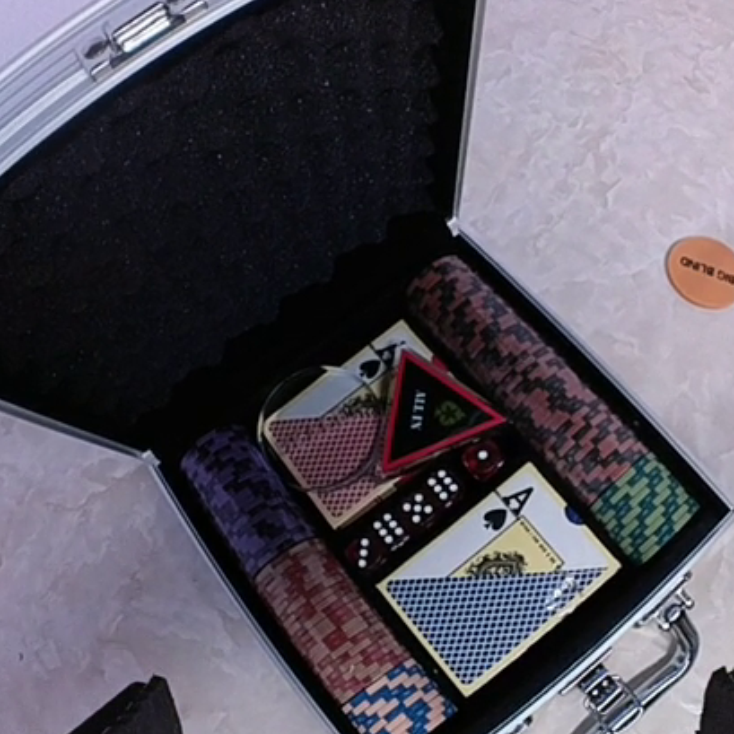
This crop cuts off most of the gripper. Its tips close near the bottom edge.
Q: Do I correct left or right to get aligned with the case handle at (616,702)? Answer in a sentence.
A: The answer is right.
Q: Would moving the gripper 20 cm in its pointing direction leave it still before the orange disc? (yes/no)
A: yes
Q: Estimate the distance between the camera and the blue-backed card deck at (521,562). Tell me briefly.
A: Roughly 27.2 cm from the viewpoint.
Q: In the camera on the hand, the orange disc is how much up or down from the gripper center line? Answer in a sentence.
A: That's 0.8 cm up, gripper frame.
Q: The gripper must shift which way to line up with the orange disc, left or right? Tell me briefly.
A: Should be right.
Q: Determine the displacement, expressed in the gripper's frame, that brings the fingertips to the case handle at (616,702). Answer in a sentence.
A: Shift 8.4 cm right, 14.6 cm down and 10.9 cm forward.
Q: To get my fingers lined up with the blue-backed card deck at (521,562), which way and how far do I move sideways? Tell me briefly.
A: 4.0 cm right, more or less.
